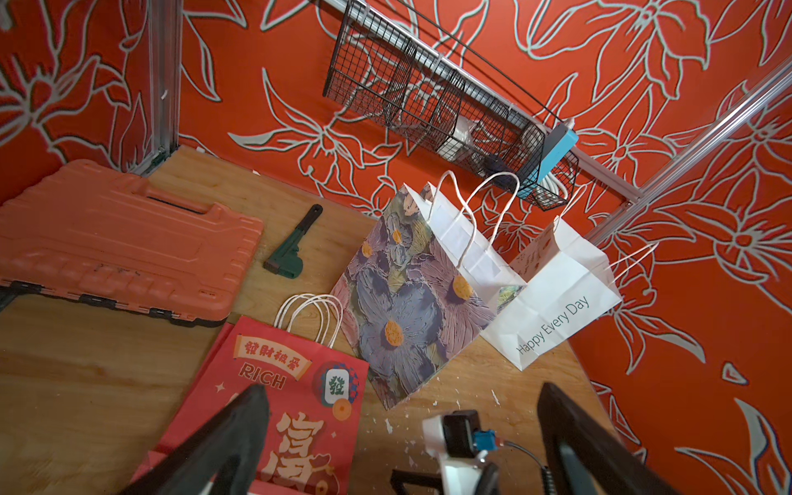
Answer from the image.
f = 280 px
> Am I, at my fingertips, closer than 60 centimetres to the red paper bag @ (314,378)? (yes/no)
yes
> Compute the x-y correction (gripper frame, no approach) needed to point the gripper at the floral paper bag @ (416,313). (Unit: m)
right: 0.022 metres / down: 0.166 metres
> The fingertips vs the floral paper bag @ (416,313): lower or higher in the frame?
lower
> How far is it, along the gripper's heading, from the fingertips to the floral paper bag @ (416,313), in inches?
9.1 inches
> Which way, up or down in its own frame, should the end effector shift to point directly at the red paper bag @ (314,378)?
down
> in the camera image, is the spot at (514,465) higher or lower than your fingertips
lower
